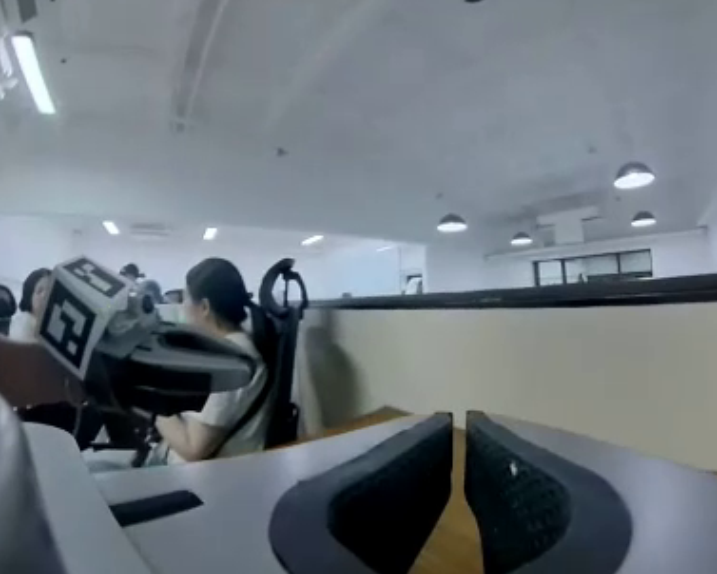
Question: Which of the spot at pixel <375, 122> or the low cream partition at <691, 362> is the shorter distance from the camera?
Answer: the low cream partition at <691, 362>

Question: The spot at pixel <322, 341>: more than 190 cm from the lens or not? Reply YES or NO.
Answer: NO

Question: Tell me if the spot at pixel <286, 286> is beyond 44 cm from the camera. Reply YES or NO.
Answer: YES

